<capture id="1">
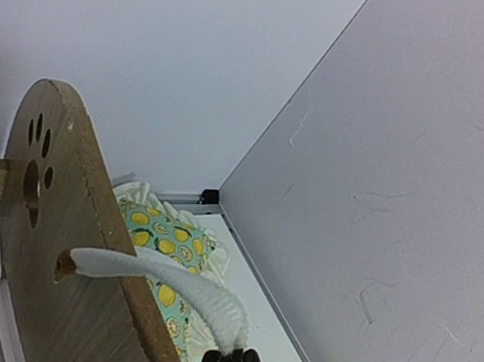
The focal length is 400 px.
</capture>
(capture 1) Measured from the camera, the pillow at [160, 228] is 454 mm away.
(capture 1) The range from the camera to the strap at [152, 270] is 115 mm.
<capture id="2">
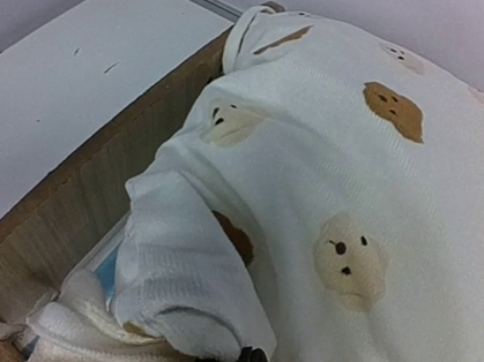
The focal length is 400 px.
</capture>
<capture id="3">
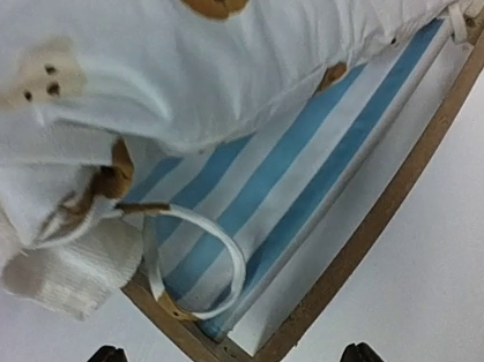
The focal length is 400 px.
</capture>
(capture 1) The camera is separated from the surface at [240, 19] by 430 mm.
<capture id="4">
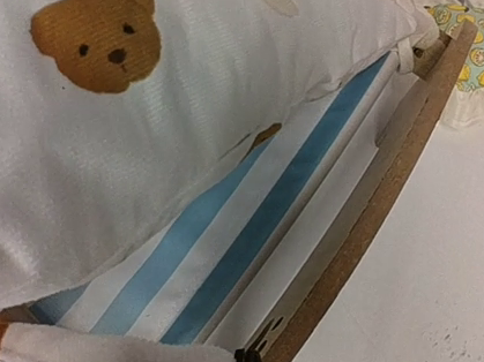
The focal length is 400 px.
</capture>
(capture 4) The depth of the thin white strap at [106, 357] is 73 mm.
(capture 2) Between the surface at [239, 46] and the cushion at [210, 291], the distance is 225 mm.
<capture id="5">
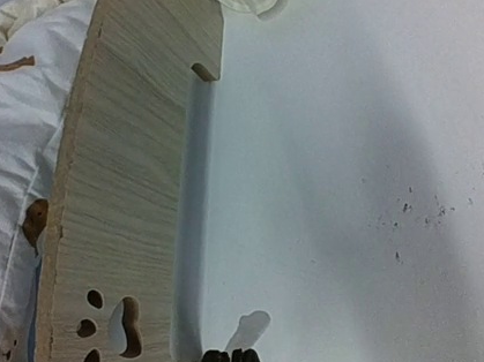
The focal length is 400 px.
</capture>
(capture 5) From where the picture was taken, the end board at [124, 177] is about 223 mm away.
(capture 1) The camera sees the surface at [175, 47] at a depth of 418 mm.
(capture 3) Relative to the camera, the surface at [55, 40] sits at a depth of 126 mm.
